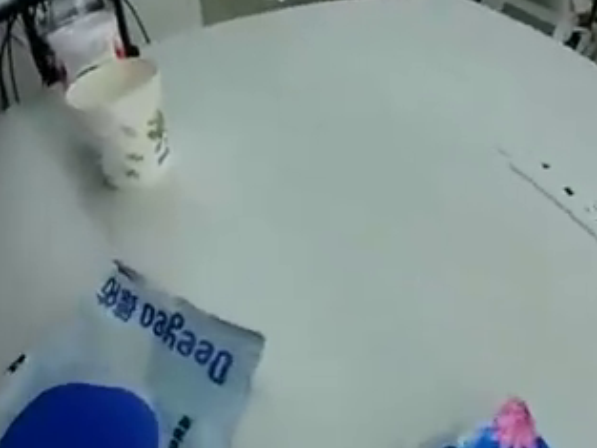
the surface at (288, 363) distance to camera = 192 millimetres
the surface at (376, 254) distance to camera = 243 millimetres
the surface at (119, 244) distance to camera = 244 millimetres
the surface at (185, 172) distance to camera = 294 millimetres
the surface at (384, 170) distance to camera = 300 millimetres
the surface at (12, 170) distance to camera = 310 millimetres
